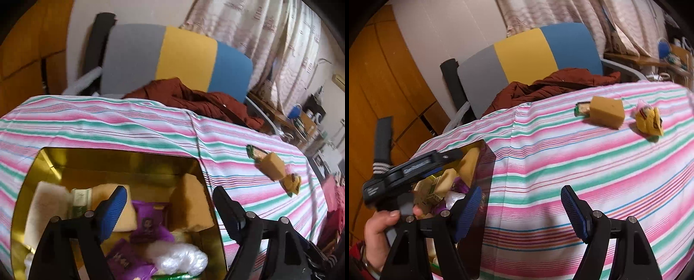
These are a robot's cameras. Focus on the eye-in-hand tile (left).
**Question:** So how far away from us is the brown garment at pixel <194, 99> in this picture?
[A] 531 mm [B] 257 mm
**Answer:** [A] 531 mm

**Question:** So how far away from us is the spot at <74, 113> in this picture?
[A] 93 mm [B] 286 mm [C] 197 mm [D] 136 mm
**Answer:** [B] 286 mm

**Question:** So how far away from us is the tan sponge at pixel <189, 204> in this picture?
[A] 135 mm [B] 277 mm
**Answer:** [A] 135 mm

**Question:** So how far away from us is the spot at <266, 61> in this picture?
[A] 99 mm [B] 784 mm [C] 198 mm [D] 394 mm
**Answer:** [B] 784 mm

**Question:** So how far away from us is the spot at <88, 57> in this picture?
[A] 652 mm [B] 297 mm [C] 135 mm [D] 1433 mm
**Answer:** [A] 652 mm

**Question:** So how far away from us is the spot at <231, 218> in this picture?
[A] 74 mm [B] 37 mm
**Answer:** [A] 74 mm

